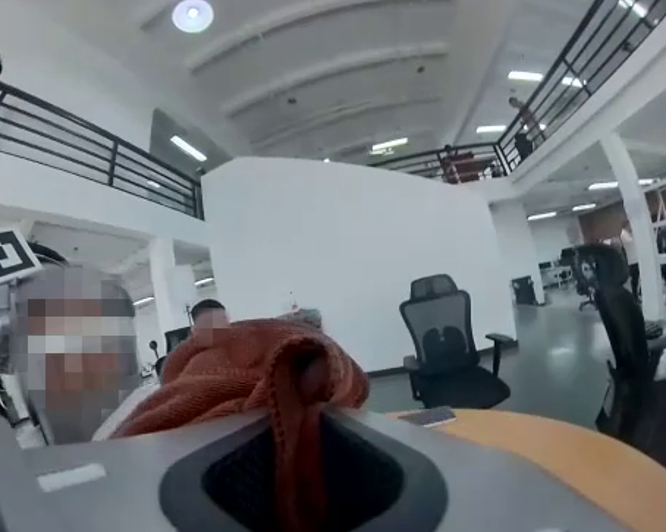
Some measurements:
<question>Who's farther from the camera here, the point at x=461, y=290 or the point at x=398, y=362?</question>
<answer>point at x=398, y=362</answer>
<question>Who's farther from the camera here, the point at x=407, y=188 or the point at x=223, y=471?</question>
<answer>point at x=407, y=188</answer>
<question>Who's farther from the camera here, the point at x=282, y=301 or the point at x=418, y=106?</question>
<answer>point at x=418, y=106</answer>
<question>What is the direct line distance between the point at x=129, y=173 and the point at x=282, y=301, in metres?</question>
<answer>2.60</answer>
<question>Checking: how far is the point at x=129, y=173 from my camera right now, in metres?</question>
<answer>2.08</answer>
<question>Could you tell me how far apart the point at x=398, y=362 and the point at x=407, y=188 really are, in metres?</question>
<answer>2.09</answer>
